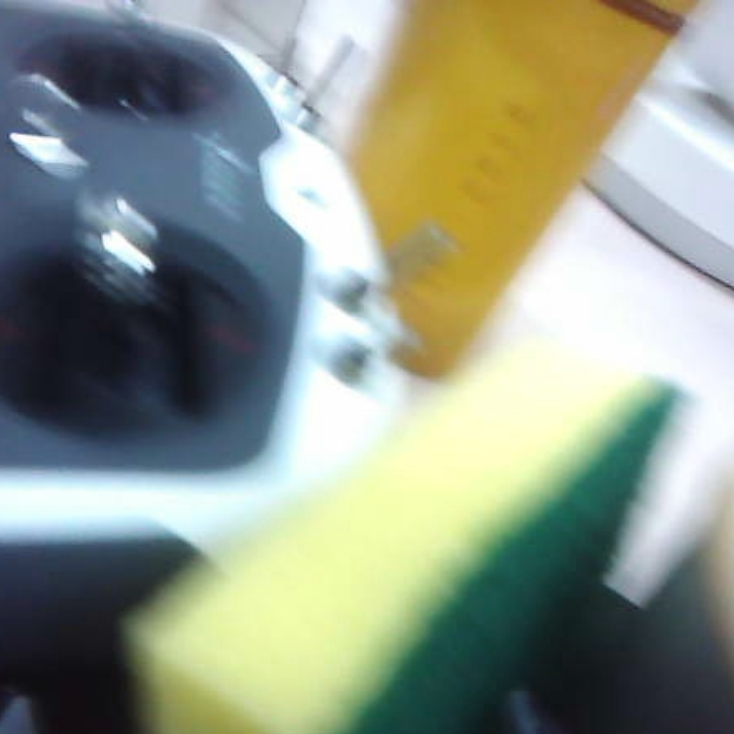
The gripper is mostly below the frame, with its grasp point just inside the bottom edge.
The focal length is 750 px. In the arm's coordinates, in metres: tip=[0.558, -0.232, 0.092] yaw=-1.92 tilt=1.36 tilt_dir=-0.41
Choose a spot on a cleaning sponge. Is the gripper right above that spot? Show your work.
Cleaning sponge: at (329, 663)
Spot straight below the gripper: (264, 702)
Gap right in the picture: about 0.003 m
Gap up in the picture: about -0.005 m (measured parallel to the ground, though from here the point appears above the landing spot)
Picture right, in the arm's axes = (cos(yaw), sin(yaw)) = (cos(-1.92), sin(-1.92)) = (-0.342, -0.940)
Picture up, in the arm's axes = (-sin(yaw), cos(yaw)) = (0.940, -0.342)
Move = gap right * picture right + gap up * picture up = 0.003 * (-0.342, -0.940) + (-0.005) * (0.940, -0.342) = (-0.006, -0.001) m
Goal = tip + move = (0.558, -0.232) + (-0.006, -0.001) = (0.552, -0.233) m
Length of the move = sqrt((-0.006)^2 + (-0.001)^2) = 0.006 m
Lined up (within 0.02 m)? 0.006 < 0.02, so yes
